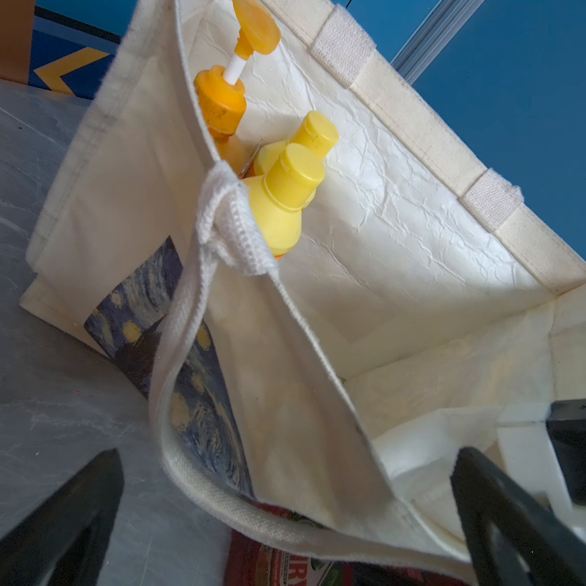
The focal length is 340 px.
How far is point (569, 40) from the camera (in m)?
0.532
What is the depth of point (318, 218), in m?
0.322
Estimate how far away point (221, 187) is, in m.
0.091
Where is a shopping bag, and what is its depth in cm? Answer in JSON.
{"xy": [389, 279], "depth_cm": 33.0}
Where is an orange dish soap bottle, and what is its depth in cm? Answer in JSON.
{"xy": [218, 84], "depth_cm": 21.5}
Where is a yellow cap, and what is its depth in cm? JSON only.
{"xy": [293, 179], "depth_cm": 20.2}
